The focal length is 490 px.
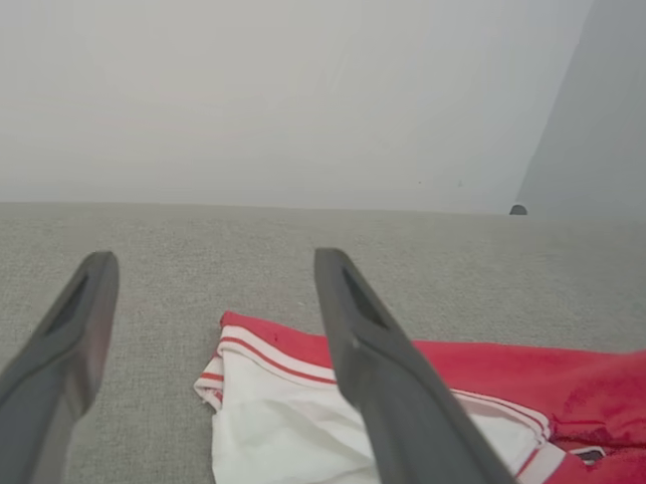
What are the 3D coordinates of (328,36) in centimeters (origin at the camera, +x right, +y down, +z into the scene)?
(0.7, -26.0, 62.2)

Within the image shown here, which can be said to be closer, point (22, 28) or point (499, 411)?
point (499, 411)

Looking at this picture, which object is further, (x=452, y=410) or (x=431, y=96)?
(x=431, y=96)

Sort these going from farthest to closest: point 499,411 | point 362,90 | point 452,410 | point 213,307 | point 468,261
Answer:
point 362,90 > point 468,261 > point 213,307 > point 499,411 > point 452,410

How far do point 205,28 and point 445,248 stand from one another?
1.238 ft

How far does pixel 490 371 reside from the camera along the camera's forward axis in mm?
301

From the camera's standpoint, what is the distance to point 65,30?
1.701 feet

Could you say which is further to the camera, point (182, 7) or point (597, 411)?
point (182, 7)

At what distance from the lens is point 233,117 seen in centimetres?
64.0

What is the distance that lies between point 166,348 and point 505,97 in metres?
0.635

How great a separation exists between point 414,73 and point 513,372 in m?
0.483

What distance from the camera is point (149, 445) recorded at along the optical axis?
0.231m

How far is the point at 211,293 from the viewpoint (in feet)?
1.100

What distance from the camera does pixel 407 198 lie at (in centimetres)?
78.6

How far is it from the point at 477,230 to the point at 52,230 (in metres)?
0.393

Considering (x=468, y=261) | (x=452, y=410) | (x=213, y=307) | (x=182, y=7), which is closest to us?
(x=452, y=410)

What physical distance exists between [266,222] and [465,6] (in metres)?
0.420

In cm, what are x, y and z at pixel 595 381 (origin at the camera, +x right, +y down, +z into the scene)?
(14.2, 7.3, 29.2)

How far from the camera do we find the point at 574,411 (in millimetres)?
277

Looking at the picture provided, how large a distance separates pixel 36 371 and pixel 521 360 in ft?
0.983

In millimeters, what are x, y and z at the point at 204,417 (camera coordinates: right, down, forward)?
(-61, 91, 252)

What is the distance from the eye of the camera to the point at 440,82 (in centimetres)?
70.2

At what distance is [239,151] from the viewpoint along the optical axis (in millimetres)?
668
